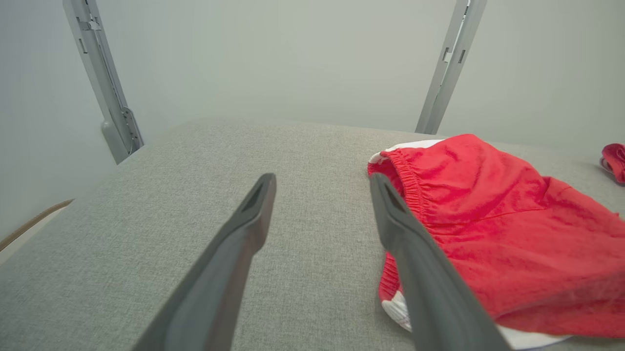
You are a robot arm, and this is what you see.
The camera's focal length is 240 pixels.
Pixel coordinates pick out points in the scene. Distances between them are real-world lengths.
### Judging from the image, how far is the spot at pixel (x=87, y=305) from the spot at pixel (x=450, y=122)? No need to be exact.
35 inches

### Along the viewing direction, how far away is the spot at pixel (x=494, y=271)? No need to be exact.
7 inches

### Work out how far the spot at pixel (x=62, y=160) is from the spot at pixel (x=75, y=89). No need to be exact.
7 inches

